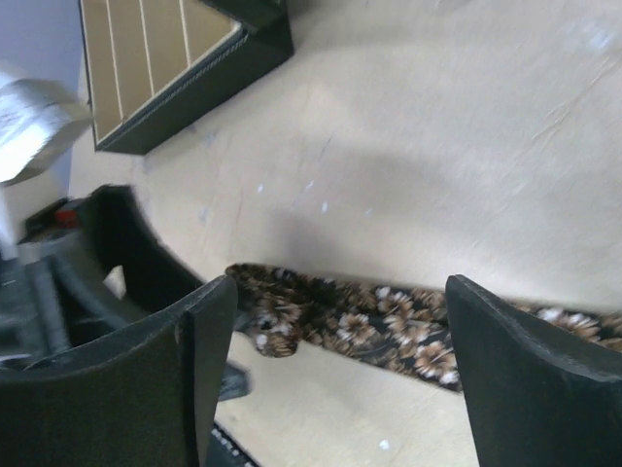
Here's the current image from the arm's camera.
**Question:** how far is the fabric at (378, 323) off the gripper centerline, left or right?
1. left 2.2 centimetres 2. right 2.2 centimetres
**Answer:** 2

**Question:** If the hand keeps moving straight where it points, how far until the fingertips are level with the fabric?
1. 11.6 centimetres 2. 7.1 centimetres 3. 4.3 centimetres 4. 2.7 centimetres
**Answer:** 3

